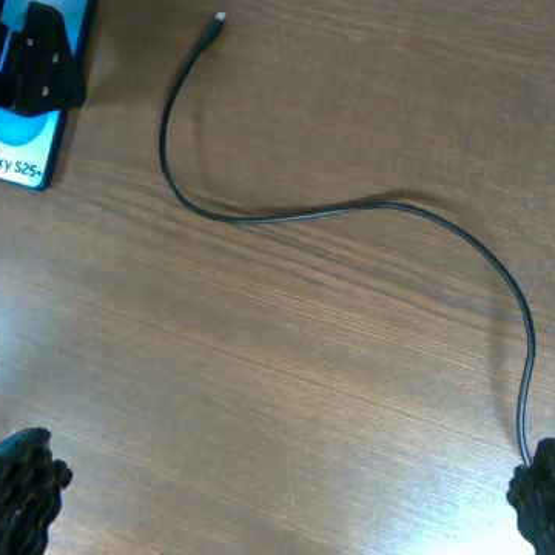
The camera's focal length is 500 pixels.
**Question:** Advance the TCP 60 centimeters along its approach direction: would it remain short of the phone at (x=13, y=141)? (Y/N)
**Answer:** N.

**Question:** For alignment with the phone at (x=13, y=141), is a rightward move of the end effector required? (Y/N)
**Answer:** N.

